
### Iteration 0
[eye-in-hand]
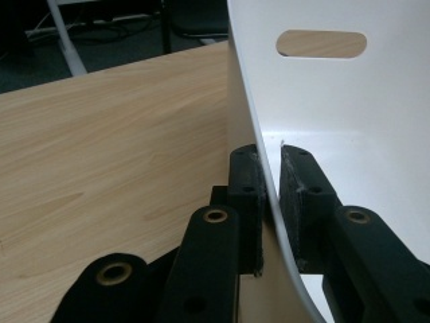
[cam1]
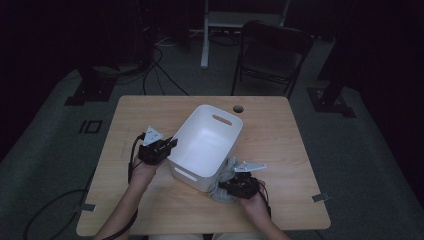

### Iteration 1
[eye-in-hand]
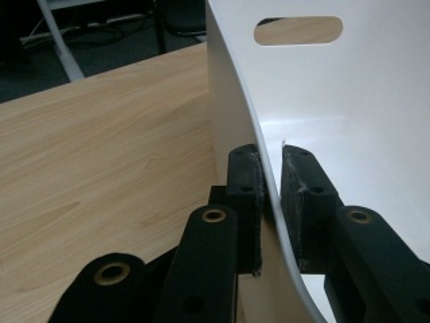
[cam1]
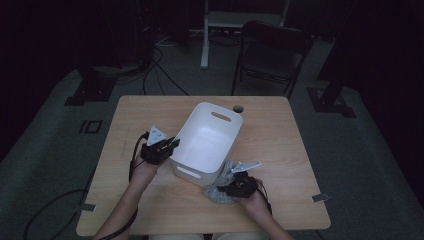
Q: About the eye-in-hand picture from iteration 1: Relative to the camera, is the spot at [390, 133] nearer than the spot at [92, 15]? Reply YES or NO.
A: YES.
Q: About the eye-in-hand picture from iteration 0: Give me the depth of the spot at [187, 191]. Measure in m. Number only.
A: 0.26
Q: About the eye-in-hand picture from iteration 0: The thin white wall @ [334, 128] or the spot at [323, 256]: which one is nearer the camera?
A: spot at [323, 256]
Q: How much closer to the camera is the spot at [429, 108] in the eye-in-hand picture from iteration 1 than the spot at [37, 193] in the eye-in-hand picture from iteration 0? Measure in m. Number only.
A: 0.04
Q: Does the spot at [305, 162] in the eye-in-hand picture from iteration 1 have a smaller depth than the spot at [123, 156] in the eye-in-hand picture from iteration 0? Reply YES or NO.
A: YES.
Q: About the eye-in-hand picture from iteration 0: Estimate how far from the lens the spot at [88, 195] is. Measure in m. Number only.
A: 0.26
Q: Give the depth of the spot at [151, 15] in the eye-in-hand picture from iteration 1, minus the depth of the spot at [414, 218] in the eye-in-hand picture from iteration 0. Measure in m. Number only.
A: 1.82
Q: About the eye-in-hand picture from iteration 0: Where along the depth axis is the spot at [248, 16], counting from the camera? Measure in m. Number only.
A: 0.24
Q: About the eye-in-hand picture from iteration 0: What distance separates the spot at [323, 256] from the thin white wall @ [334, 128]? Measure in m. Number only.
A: 0.25
